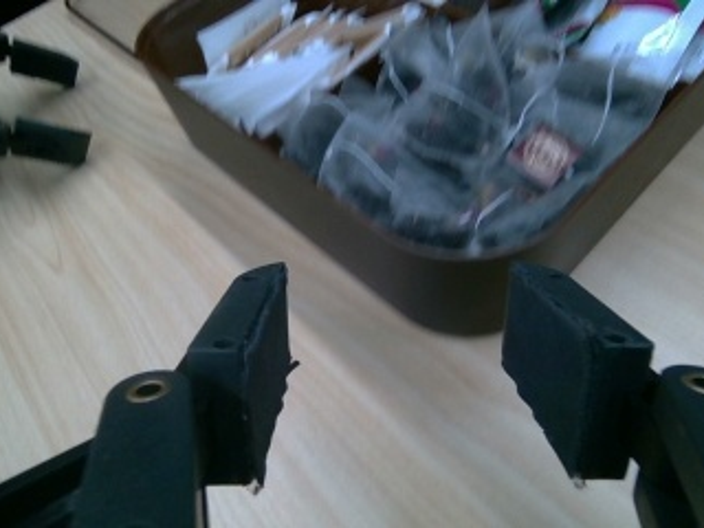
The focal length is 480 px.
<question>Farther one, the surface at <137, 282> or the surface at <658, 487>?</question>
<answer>surface at <137, 282></answer>
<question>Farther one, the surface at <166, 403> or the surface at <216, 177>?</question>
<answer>surface at <216, 177></answer>
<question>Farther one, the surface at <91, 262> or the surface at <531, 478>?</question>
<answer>surface at <91, 262></answer>
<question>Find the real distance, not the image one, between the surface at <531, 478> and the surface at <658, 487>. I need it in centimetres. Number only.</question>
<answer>11</answer>
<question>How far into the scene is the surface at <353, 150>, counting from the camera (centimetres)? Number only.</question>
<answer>19</answer>
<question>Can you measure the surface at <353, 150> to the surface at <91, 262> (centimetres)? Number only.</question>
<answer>17</answer>
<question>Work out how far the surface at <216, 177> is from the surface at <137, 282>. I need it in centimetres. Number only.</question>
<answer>8</answer>
